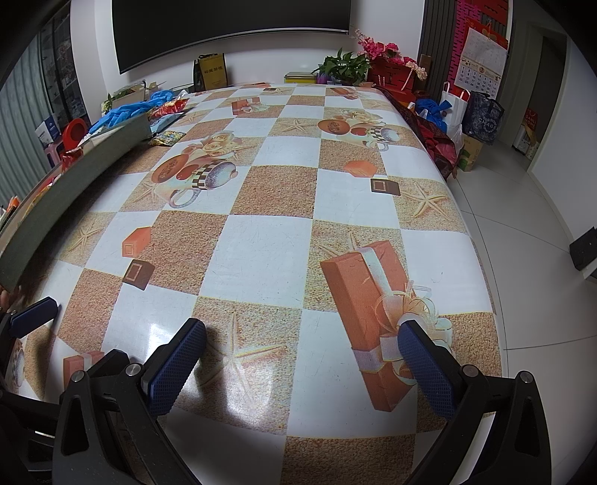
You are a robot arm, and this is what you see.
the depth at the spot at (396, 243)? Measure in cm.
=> ~14 centimetres.
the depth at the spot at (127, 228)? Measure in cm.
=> ~15 centimetres.
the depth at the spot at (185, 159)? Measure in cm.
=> ~21 centimetres.
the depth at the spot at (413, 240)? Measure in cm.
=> ~15 centimetres.
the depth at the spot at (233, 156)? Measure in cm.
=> ~21 centimetres.
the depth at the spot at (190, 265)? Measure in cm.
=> ~13 centimetres.
